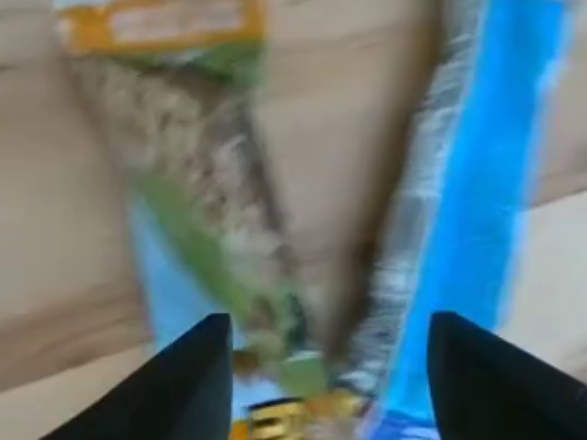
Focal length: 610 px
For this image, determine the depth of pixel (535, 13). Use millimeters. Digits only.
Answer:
162
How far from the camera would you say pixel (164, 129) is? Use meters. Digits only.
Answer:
0.134
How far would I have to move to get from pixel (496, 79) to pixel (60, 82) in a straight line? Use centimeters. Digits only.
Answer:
10.4
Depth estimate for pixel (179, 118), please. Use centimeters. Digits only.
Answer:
13.5
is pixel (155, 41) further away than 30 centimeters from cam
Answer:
No.
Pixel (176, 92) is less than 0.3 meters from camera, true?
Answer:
Yes.
